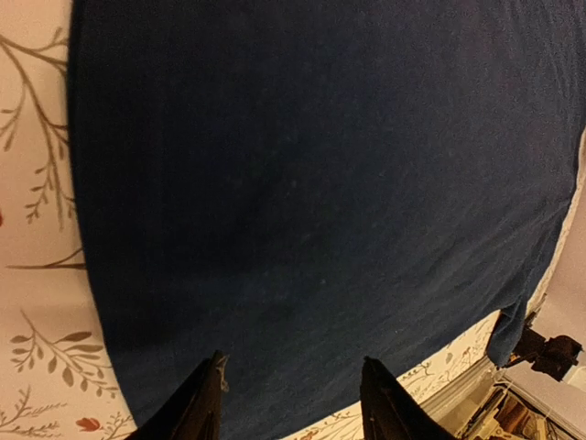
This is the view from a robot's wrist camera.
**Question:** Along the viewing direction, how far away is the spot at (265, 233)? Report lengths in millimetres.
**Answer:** 109 millimeters

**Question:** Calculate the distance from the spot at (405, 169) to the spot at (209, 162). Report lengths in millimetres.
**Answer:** 88 millimeters

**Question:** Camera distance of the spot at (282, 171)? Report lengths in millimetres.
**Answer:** 104 millimeters

